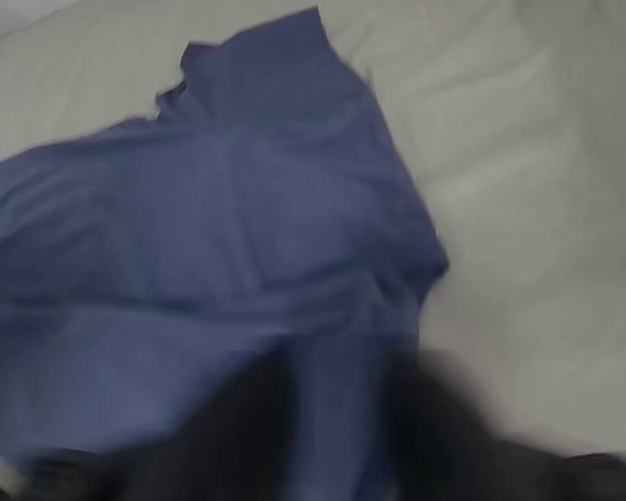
**Question:** Figure out whether the spot at pixel (x=479, y=95) or the spot at pixel (x=122, y=42) is nearer the camera.
**Answer:** The spot at pixel (x=479, y=95) sits closer.

**Question:** Estimate how far the spot at pixel (x=314, y=75) lies from the spot at pixel (x=607, y=351) in the physical scene.
**Answer:** About 13.4 inches apart.

**Question:** Could you estimate how far the spot at pixel (x=607, y=351) is from the camera?
**Answer:** 6.8 inches.

**Question:** From the viewpoint of this shot, is the spot at pixel (x=118, y=133) under 29 inches away? Yes or no?
**Answer:** yes

**Question:** Which has the larger distance to the camera, the spot at pixel (x=314, y=75) or the spot at pixel (x=210, y=182)?
**Answer:** My answer is the spot at pixel (x=314, y=75).

**Question:** From this vantage point, how far off is the spot at pixel (x=540, y=343)?
**Answer:** Maybe 7.4 inches.

**Question:** What distance separates the spot at pixel (x=210, y=182) from the spot at pixel (x=122, y=42)?
**Answer:** Close to 15.5 inches.

